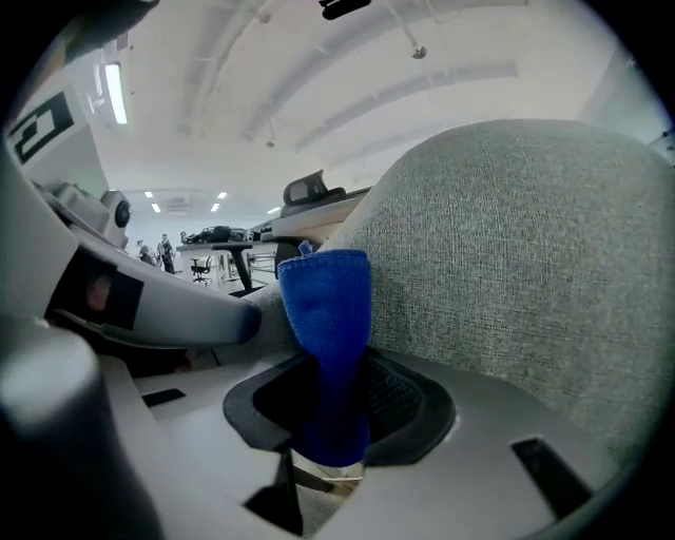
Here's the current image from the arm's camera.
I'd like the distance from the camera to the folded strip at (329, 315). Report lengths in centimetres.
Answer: 8.4 cm.
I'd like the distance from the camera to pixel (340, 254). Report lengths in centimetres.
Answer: 9.3 cm.
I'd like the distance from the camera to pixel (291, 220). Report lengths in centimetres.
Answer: 27.2 cm.
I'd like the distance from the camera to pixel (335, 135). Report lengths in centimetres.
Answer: 341.5 cm.
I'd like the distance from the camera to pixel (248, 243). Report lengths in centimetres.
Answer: 89.0 cm.
